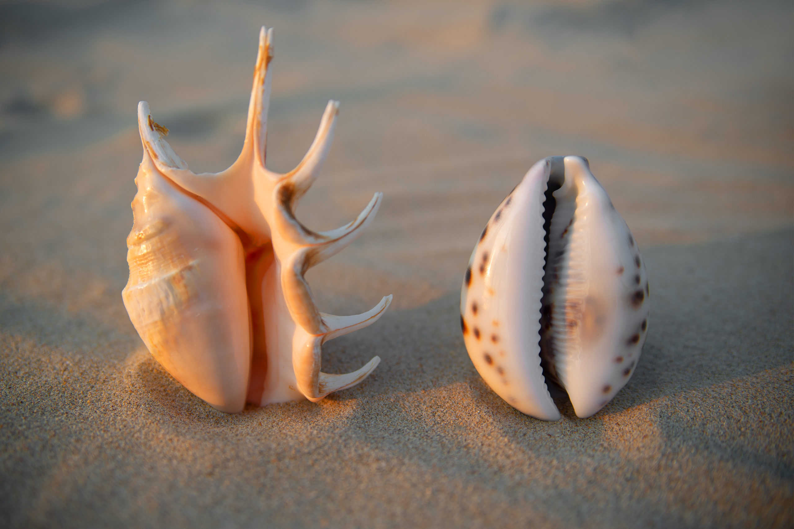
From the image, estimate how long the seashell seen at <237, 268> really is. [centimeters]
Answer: Roughly 11.8 centimeters.
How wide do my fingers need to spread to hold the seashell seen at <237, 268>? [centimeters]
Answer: Roughly 8.1 centimeters.
